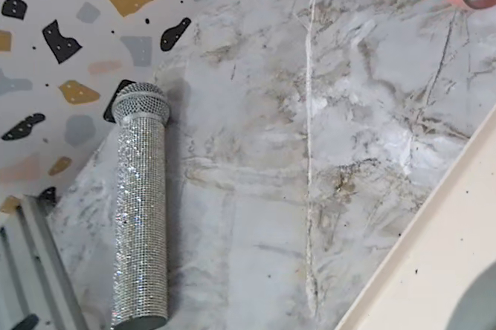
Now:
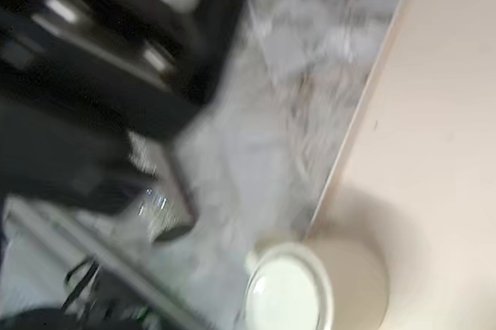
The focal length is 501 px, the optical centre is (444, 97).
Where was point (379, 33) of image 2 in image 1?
[449, 151]
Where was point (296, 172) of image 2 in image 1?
[302, 297]
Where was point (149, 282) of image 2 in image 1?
out of view
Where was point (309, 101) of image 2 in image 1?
[343, 210]
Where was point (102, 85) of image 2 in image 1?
moved
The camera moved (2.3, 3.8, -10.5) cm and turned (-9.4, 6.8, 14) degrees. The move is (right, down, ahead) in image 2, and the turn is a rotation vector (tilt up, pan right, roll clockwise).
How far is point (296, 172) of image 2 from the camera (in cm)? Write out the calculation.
Match in image 1: (302, 297)
Lens distortion: small, but non-square pixels can throw off triangulation
Depth ≈ 48.0 cm
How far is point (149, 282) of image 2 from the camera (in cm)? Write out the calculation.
Match in image 1: out of view, so can't triangulate
Depth ≈ 53.4 cm
